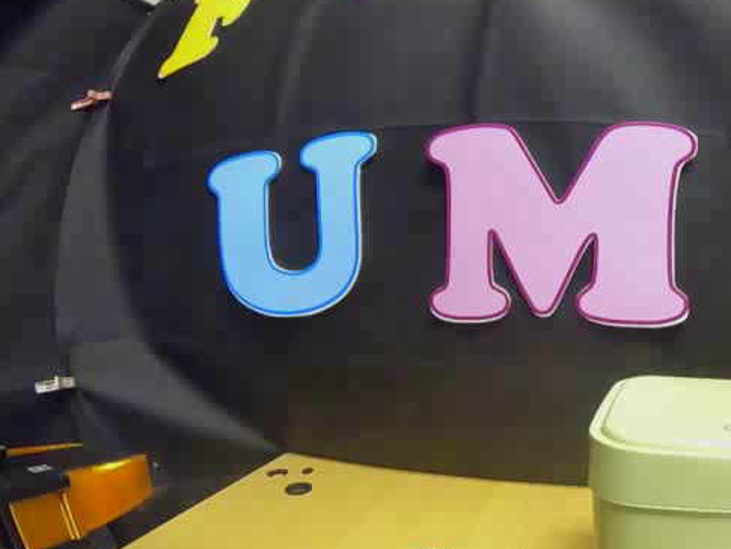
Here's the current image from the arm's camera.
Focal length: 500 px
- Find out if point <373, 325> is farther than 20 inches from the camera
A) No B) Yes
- B
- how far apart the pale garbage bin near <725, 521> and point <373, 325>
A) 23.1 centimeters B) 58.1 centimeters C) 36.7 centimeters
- B
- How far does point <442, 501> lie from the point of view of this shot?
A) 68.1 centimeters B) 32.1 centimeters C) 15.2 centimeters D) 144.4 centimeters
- A
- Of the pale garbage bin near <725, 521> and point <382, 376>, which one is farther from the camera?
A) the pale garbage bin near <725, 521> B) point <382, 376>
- B
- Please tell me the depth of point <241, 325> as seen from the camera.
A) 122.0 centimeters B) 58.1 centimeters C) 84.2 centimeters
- C
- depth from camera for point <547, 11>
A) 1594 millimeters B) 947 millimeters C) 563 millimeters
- C
